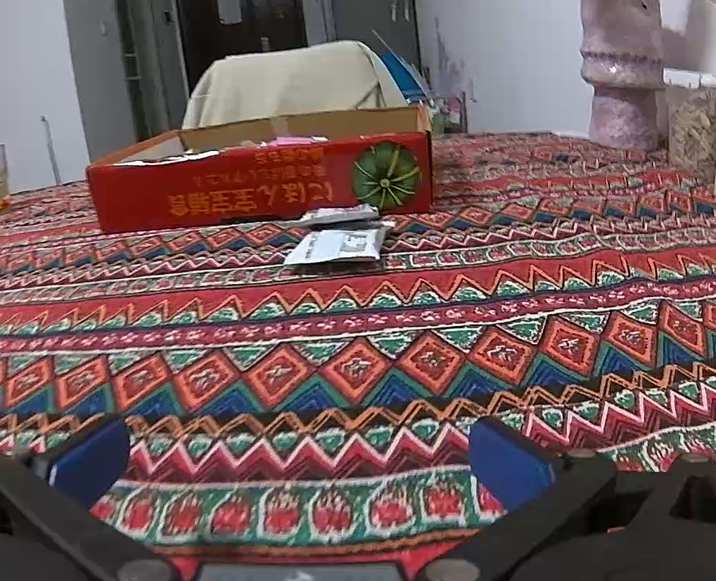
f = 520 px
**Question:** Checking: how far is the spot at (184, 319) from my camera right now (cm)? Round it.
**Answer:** 29 centimeters from the camera.

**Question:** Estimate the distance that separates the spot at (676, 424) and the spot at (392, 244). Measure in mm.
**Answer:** About 241 millimeters apart.

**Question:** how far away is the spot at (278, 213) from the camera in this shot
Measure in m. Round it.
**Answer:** I'd say 0.45 meters.

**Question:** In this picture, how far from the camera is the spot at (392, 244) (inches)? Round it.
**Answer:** 15 inches from the camera.

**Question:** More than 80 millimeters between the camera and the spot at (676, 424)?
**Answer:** yes

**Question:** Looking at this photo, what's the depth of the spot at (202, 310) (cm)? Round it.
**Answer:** It's about 30 centimeters away.

